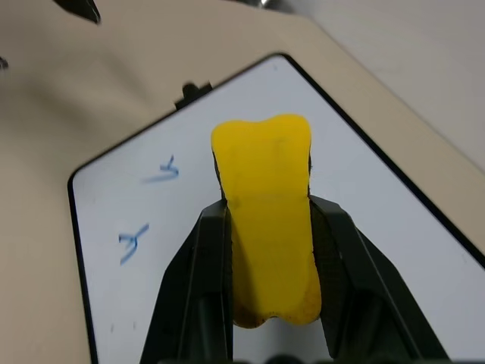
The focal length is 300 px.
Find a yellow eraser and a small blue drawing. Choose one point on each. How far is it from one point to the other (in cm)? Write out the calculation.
Yellow eraser: at (261, 157), depth ≈ 9.9 cm
Small blue drawing: at (132, 239), depth ≈ 20.0 cm
Difference in the image plane ≈ 9.2 cm
Depth difference = 20.0 − 9.9 = 10.1 cm
Distance = √(difference in the image plane² + depth difference²) = √(9.2² + 10.1²) = 13.7 cm
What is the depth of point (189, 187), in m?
0.206
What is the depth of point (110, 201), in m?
0.218
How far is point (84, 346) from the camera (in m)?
0.178
